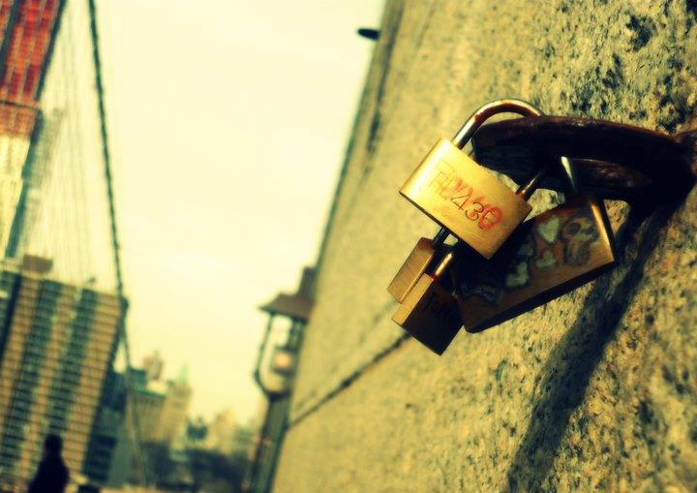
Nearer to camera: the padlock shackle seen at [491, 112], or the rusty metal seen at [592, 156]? the rusty metal
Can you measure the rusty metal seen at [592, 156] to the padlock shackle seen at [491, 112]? 5.9 centimetres
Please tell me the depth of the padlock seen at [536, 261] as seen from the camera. 33.5 centimetres
